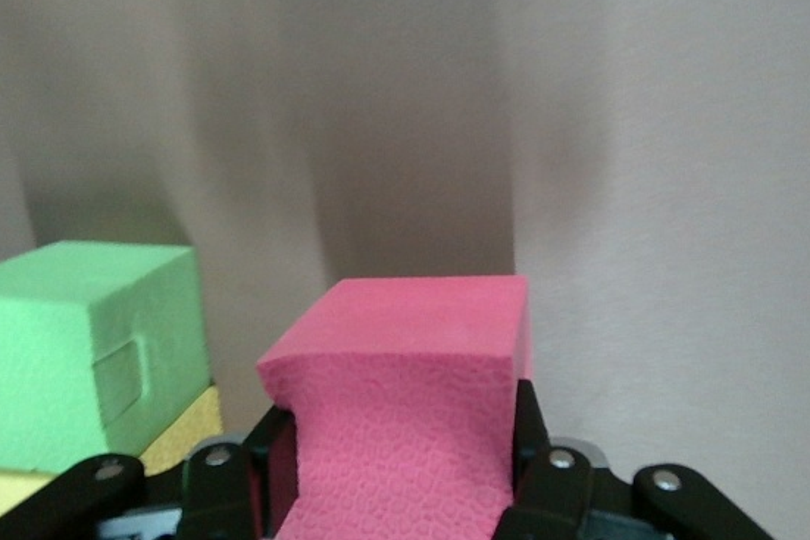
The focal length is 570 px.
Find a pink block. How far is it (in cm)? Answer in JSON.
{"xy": [394, 374], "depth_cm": 12.1}
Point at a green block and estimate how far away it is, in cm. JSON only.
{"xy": [91, 350], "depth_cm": 16.9}
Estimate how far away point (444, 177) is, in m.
0.202
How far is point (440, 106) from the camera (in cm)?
19.7
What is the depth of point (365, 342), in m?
0.127
